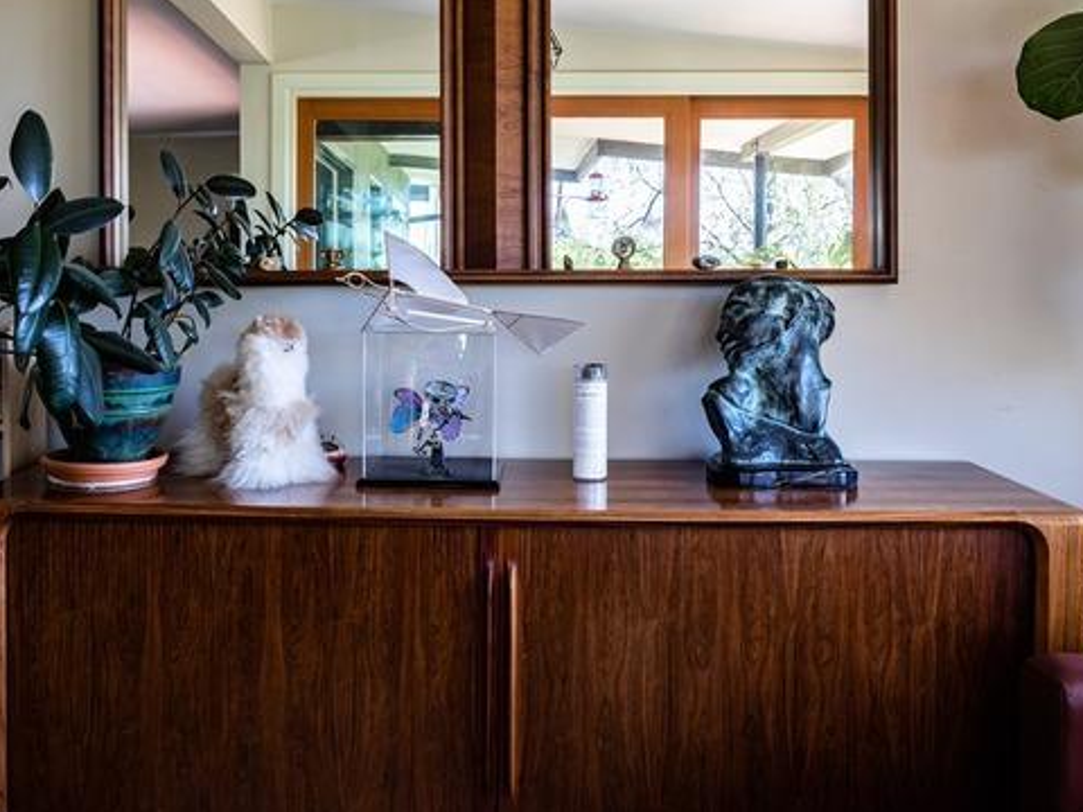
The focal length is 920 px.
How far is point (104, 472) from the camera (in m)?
1.709
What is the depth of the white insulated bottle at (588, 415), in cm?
182.2
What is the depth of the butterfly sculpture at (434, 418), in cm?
188.4
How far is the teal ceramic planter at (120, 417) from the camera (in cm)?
174.0
